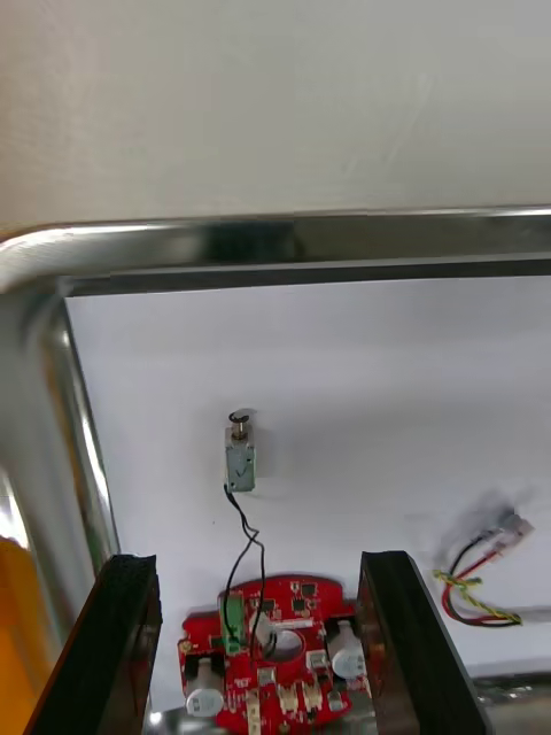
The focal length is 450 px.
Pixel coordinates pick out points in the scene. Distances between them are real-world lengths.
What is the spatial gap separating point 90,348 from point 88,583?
0.096 meters

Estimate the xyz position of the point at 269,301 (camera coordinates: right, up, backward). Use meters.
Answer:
(0.001, 0.018, -0.144)

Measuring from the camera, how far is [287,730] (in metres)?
0.215

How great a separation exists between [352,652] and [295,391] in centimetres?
11.5

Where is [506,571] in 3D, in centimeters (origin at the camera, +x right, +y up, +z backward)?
(10.9, -9.7, -20.1)

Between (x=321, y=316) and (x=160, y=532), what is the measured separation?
10.6 cm

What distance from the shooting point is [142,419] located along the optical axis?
158mm

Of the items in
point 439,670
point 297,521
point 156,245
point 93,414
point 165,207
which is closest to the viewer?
point 439,670

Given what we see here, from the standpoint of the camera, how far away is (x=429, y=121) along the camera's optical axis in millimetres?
131

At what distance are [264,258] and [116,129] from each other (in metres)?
0.059

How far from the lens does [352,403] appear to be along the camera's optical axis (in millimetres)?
162

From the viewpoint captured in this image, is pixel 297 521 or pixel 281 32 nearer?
pixel 281 32

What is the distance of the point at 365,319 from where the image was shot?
149mm

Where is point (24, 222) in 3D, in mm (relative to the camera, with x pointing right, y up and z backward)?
(-72, 40, -134)

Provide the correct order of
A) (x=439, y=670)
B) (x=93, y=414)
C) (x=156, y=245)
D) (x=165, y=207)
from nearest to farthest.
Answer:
(x=439, y=670)
(x=156, y=245)
(x=165, y=207)
(x=93, y=414)

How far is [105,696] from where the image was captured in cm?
7.0

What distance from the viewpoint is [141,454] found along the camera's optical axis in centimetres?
16.3

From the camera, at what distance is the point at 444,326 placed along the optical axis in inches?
6.00

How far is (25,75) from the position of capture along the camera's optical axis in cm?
12.0

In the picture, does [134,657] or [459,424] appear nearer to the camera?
[134,657]

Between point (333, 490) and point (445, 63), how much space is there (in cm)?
14.7

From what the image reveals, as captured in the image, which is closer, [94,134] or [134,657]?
[134,657]

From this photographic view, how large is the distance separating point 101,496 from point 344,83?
159 mm
